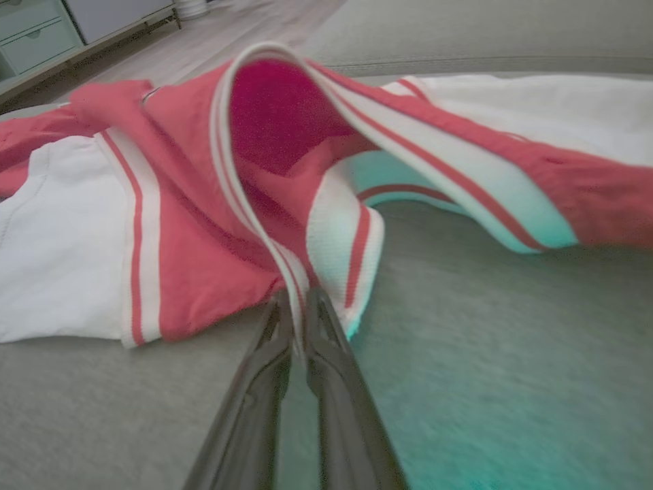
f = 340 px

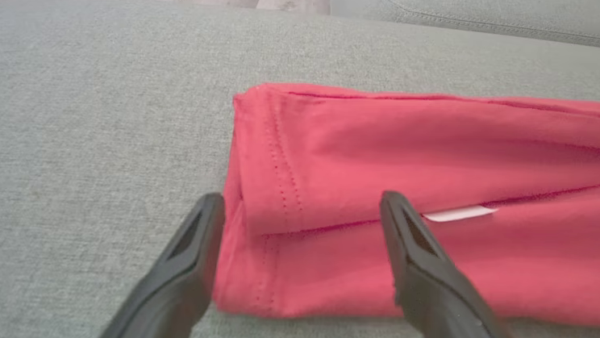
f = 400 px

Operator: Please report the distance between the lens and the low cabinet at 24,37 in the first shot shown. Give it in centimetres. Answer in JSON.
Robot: {"estimate_cm": 154.1}
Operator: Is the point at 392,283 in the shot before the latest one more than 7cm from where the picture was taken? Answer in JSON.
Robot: {"estimate": true}
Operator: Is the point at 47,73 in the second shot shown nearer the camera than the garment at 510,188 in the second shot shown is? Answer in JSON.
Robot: {"estimate": false}
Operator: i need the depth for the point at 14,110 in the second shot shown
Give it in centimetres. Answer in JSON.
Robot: {"estimate_cm": 19.9}
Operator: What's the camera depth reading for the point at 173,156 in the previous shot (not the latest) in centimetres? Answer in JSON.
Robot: {"estimate_cm": 14.7}
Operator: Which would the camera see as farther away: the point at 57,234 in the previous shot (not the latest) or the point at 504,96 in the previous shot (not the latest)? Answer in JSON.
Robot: {"estimate": "point at 504,96 in the previous shot (not the latest)"}
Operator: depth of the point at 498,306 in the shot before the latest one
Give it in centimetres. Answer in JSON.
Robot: {"estimate_cm": 11.2}
